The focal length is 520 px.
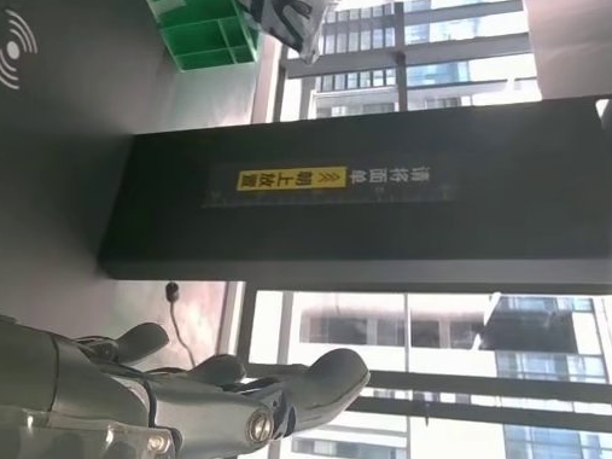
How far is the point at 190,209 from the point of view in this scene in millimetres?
415

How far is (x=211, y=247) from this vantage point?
39.4 cm

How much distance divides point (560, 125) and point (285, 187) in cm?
19.9

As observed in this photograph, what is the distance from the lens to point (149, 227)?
41.3cm

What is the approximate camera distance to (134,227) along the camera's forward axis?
0.416 m

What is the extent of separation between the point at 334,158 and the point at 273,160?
0.050m

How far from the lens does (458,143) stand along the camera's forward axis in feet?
1.336

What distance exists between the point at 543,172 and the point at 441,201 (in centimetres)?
6.9

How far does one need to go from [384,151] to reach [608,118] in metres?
0.150

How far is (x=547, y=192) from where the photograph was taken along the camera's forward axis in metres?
0.374

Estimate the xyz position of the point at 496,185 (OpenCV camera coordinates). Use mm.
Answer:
(129, -30, 383)

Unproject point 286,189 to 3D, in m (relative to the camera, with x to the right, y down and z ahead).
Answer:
(-0.017, -0.032, 0.411)

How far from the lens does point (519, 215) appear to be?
0.369 m

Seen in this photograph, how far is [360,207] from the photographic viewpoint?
1.287 ft

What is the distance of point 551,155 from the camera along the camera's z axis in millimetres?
388

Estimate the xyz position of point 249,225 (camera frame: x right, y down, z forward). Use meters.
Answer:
(-0.045, -0.003, 0.399)

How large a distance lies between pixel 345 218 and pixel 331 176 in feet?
0.127
